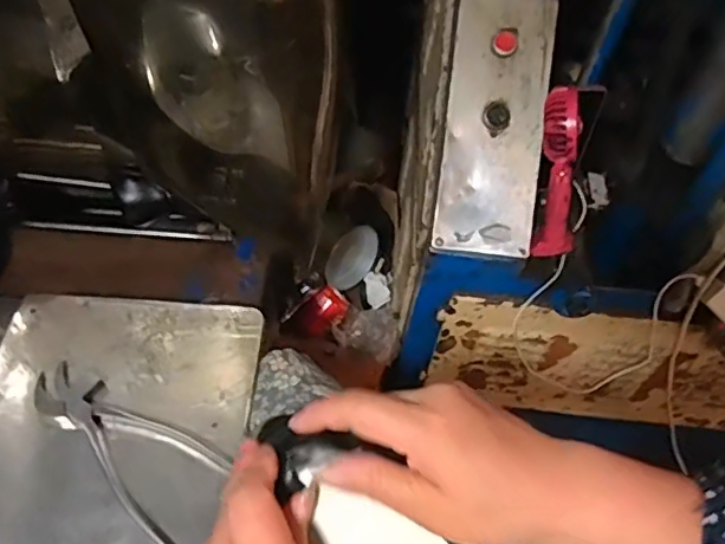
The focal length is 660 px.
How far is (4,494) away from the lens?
0.49m

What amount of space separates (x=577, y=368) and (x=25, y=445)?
0.78 metres

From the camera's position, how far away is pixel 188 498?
0.51m

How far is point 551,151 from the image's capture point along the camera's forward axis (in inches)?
32.03

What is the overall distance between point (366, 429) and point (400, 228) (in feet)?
2.82

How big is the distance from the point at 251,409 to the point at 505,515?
28.3cm

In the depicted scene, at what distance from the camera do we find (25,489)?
1.636 feet

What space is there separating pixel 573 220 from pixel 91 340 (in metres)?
0.62

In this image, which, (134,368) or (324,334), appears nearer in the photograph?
(134,368)

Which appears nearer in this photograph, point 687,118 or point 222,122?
point 222,122

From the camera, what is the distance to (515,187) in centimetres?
84.7

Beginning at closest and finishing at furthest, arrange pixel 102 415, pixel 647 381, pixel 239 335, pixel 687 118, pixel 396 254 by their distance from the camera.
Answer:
pixel 102 415 → pixel 239 335 → pixel 687 118 → pixel 647 381 → pixel 396 254

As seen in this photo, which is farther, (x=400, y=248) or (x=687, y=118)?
(x=400, y=248)

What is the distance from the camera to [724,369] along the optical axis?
1004 millimetres

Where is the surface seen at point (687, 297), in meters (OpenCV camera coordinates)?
(0.426, 0.033, 0.866)

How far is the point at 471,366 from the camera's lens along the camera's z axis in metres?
1.03

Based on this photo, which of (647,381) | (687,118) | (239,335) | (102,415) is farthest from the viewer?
(647,381)

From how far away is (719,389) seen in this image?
1054 mm

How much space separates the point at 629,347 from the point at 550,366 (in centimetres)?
11.9

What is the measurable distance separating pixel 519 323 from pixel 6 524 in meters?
0.67

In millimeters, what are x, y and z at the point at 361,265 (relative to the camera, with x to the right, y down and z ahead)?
(-2, -11, 1106)

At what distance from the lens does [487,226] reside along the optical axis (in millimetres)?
845

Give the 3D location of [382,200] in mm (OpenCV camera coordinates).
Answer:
(38, -134, 1241)
